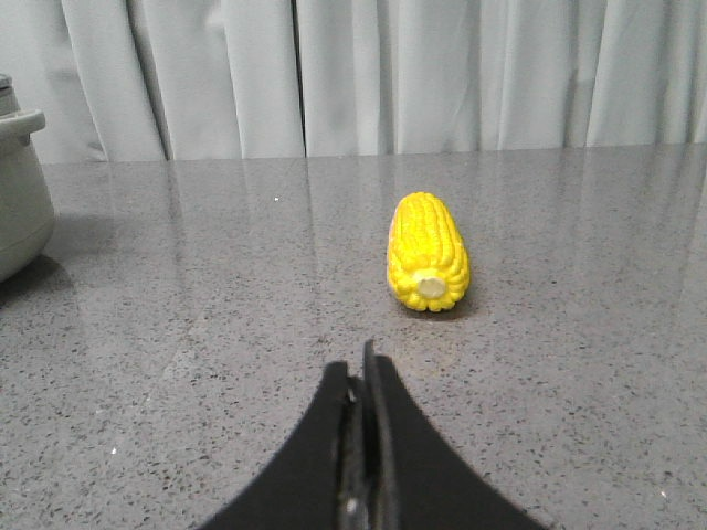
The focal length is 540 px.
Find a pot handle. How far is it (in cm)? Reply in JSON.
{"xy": [17, 124], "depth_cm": 34.2}
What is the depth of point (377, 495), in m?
0.08
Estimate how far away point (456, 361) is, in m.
0.29
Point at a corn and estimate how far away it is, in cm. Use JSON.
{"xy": [428, 250], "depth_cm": 32.8}
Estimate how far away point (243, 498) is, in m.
0.07
